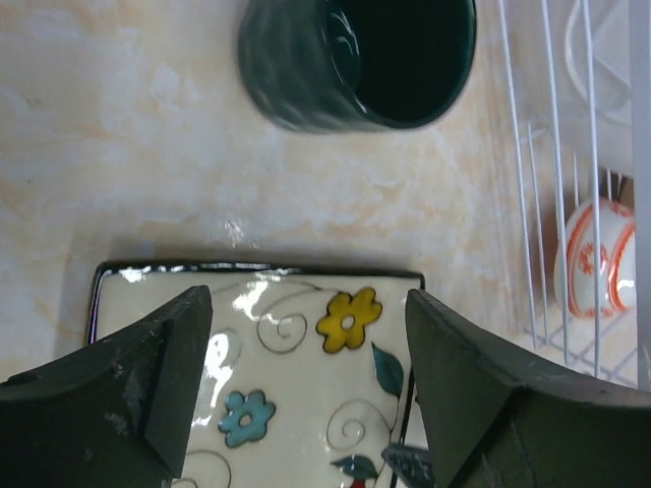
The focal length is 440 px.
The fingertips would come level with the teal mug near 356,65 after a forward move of 0.166 m.
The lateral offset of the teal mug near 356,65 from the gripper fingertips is 0.030 m right.
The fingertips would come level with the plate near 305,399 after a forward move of 0.025 m.
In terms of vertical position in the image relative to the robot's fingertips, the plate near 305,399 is further down.
